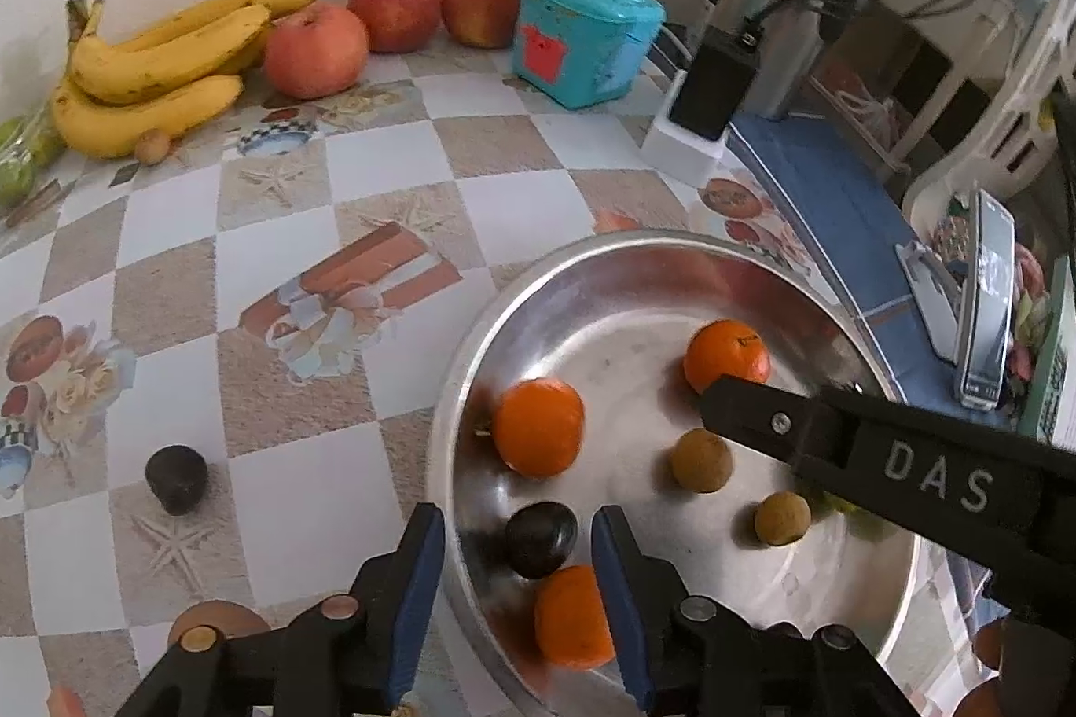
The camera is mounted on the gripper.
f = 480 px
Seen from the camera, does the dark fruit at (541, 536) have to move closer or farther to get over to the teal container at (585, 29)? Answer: farther
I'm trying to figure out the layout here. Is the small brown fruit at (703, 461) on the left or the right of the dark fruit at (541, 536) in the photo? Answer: right
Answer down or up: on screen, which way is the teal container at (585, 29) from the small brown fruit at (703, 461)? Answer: up
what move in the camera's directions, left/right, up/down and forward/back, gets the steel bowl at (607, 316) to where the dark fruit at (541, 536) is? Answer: left: 3.3 cm, then down: 8.3 cm, then back: 5.9 cm
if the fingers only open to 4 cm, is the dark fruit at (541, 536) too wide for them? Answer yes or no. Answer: no
